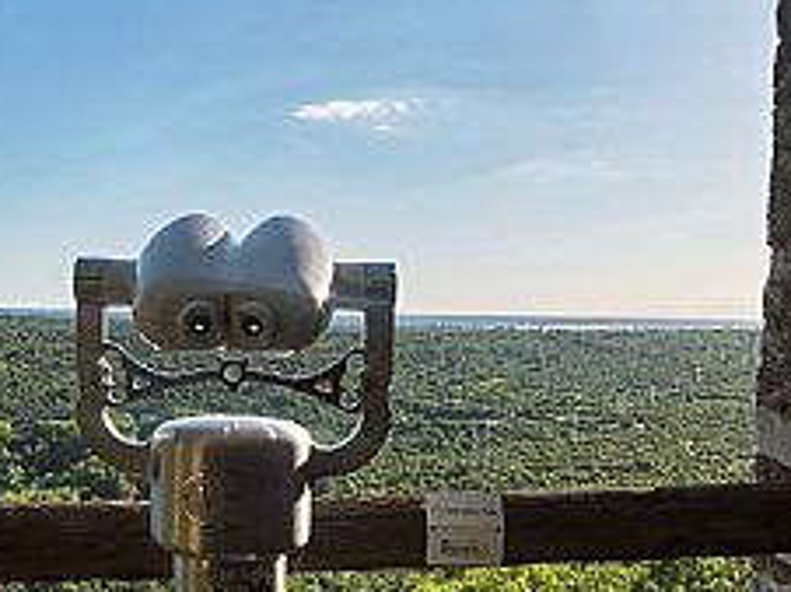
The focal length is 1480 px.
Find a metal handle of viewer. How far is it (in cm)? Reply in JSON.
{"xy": [341, 299], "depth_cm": 224.3}
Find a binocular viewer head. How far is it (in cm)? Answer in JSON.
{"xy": [232, 327], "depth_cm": 211.3}
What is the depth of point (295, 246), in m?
2.106
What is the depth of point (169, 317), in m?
2.124
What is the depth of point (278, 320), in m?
2.103
